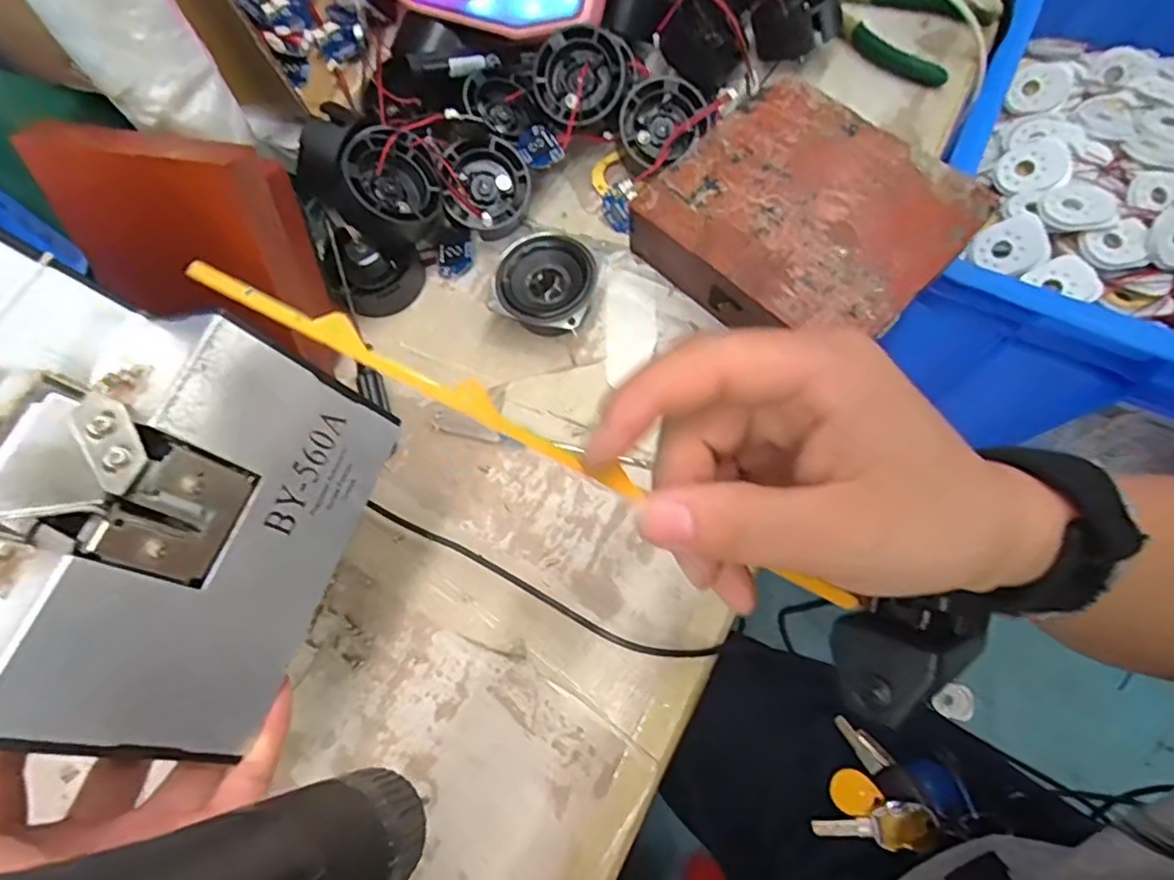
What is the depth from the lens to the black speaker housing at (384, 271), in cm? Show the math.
Opposite edges: (334, 276), (426, 276)
Physical size across the line of sight ≈ 5.4 cm
Apparent size = 426 − 334 = 92 px
Focal length ≈ 610 px
Depth = focal length × physical size ÷ apparent size = 610 × 5.4 ÷ 92 = 35.8 cm
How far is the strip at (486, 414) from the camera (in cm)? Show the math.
Opposite edges: (190, 262), (858, 600)
Physical size across the line of sight ≈ 19.2 cm
Apparent size = √((858 − 190)² + (600 − 262)²) = 749 px
Depth = focal length × physical size ÷ apparent size = 610 × 19.2 ÷ 749 = 15.6 cm
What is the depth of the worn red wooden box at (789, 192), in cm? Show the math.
Opposite edges: (702, 138), (909, 304)
Physical size across the line of sight ≈ 14.9 cm
Apparent size = √((909 − 702)² + (304 − 138)²) = 265 px
Depth = focal length × physical size ÷ apparent size = 610 × 14.9 ÷ 265 = 34.3 cm
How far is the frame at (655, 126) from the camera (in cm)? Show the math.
Opposite edges: (667, 75), (667, 163)
Physical size across the line of sight ≈ 5.2 cm
Apparent size = 163 − 75 = 88 px
Depth = focal length × physical size ÷ apparent size = 610 × 5.2 ÷ 88 = 36.0 cm
